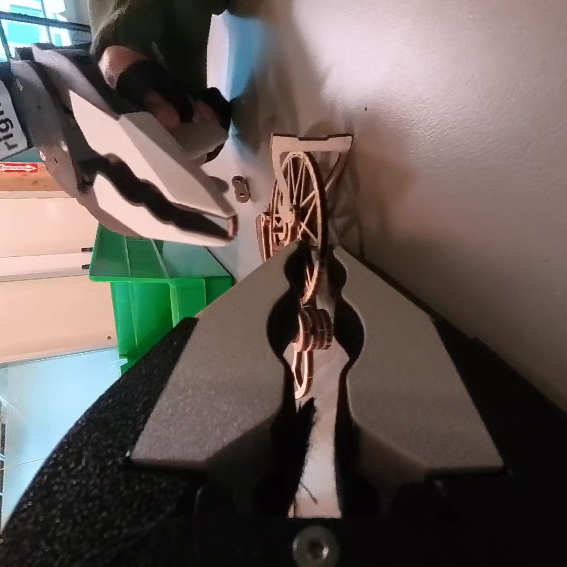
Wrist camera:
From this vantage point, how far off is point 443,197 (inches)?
That's 3.9 inches.

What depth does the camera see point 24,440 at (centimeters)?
Its depth is about 352.7 centimeters.

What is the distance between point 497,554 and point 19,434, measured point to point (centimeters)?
The distance is about 439.6 centimeters.

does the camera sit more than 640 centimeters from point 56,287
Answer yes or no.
no

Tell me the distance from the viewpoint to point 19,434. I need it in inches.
Its depth is about 139.4 inches.

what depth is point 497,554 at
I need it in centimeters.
The depth is 4.7 centimeters.

